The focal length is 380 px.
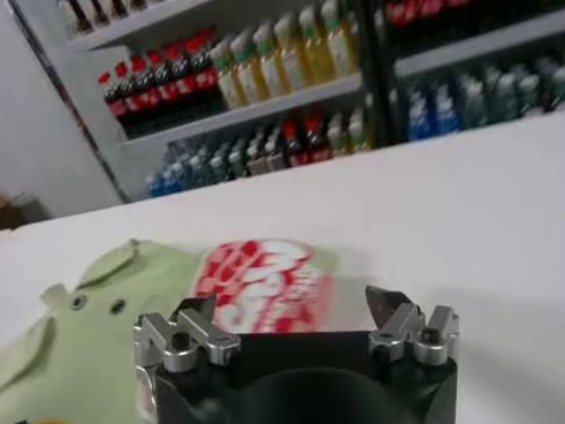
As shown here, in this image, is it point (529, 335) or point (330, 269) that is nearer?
point (529, 335)

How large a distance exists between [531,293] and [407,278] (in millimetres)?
94

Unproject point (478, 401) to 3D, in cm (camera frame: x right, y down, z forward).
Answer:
(12.1, 11.7, 23.0)

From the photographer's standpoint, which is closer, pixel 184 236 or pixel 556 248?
pixel 556 248

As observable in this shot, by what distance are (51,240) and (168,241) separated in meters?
0.263

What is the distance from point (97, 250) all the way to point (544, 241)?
56.3 centimetres

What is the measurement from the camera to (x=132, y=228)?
1.956ft

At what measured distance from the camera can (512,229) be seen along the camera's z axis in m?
0.360

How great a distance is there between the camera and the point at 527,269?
31.3 centimetres

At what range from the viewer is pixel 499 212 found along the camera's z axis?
15.29 inches

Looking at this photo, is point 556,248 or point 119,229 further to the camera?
point 119,229

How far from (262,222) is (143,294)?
171mm

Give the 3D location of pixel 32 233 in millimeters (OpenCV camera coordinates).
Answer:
(-461, 39, 694)

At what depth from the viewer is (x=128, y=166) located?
4.695 ft

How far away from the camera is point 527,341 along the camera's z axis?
10.03 inches

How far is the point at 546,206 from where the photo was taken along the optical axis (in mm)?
376

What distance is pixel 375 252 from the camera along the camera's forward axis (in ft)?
1.265

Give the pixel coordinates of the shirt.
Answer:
(83, 350)
